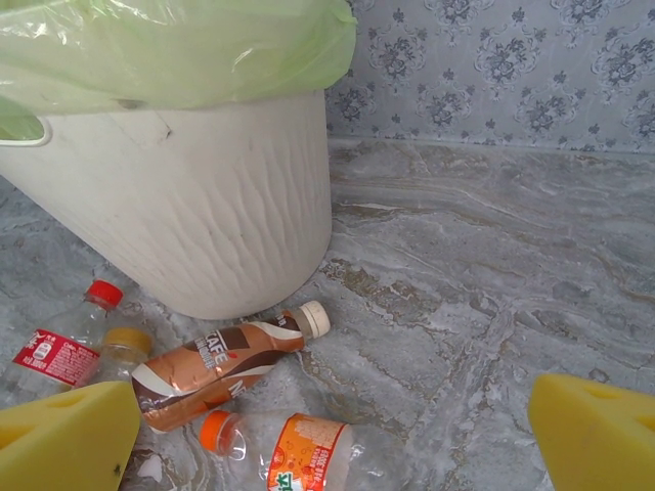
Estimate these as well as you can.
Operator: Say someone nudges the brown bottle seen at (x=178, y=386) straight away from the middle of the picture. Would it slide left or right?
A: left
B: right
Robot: A
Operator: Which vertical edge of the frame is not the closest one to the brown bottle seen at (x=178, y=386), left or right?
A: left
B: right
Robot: B
